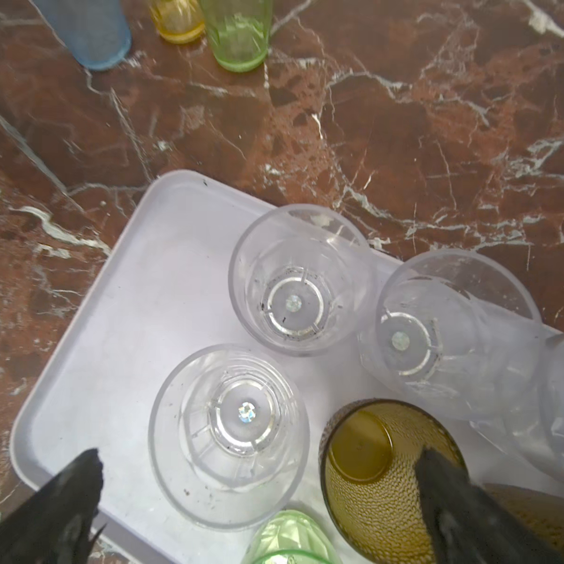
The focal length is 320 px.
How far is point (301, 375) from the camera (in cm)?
25.5
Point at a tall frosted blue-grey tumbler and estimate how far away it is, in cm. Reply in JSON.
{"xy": [87, 24], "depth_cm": 30.4}
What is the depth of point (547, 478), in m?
0.221
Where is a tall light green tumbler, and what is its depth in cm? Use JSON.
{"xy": [238, 20], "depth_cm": 28.0}
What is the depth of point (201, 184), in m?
0.295
